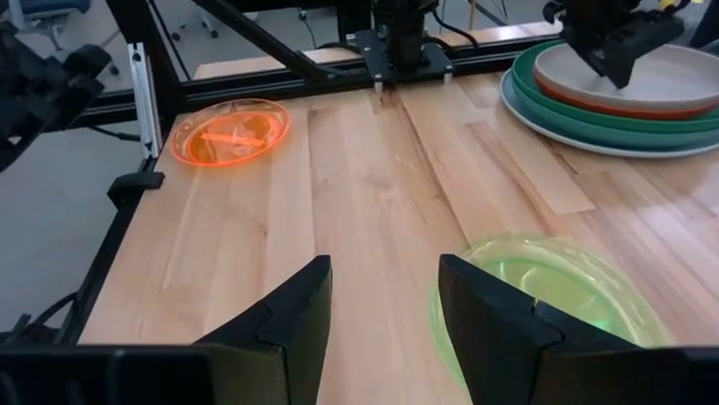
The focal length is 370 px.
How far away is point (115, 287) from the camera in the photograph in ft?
1.059

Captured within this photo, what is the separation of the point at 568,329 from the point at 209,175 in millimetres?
425

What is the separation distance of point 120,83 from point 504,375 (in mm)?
3154

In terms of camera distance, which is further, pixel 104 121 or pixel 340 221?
pixel 104 121

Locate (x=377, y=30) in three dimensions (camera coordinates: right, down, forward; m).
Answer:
(0.031, -0.302, 0.649)

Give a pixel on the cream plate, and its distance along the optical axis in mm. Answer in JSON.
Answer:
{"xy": [677, 71], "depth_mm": 458}

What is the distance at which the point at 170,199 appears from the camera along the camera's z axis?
15.90 inches

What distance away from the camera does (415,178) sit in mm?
399

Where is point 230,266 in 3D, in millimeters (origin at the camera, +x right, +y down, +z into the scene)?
(-116, 58, 330)

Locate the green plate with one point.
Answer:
[552,295]

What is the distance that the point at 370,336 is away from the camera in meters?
0.273

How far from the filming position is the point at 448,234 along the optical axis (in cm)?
33.8

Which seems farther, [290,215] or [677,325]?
[290,215]

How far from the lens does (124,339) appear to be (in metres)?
0.285

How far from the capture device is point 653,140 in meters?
0.371

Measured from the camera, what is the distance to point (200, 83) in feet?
1.854

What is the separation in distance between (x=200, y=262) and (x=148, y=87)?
0.278 metres

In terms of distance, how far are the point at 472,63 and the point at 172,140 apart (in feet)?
1.435

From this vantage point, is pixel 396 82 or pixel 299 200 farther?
pixel 396 82
